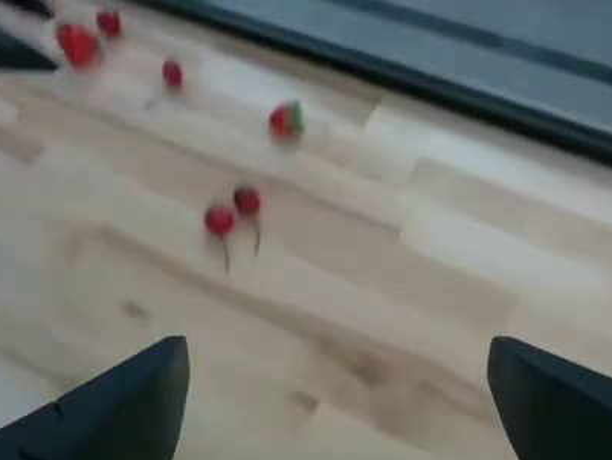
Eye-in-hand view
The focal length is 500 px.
The gripper's remaining advance to be level with the large red strawberry @ (286, 123) is 34 centimetres.
Depth aside, aligning with the large red strawberry @ (286, 123) needs a move of 3 centimetres left and 3 centimetres up.
